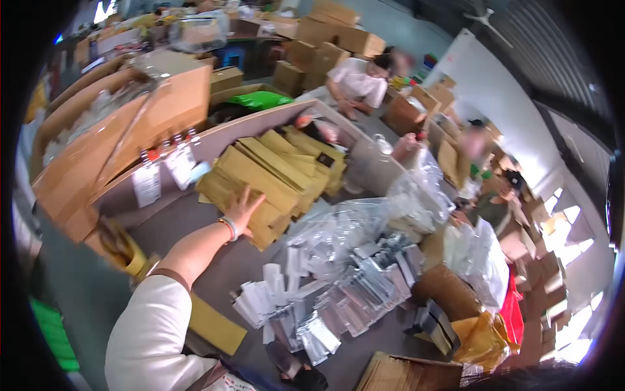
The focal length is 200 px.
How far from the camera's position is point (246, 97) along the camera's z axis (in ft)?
2.485

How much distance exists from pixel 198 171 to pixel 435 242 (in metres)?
0.899

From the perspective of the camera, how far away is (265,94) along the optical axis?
0.781 meters

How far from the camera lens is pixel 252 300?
0.457 meters

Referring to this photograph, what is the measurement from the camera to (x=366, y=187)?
88.9 cm

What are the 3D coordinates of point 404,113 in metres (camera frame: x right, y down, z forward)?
(0.780, -0.801, 1.588)

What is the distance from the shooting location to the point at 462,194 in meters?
1.507

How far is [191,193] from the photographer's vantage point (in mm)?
577

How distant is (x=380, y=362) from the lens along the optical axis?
0.430m

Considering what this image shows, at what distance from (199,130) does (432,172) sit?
49.45 inches

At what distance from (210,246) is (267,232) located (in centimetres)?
20.8

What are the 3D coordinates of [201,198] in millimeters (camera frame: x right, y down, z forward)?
(-379, -5, 566)

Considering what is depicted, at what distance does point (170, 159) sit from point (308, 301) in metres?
0.543

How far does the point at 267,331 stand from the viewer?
17.10 inches

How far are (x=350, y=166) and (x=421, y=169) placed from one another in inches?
21.85

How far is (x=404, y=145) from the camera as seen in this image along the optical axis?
1.054m

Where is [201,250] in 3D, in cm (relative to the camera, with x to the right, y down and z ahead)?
(-24.5, 10.4, 35.5)

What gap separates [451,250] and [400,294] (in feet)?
1.081
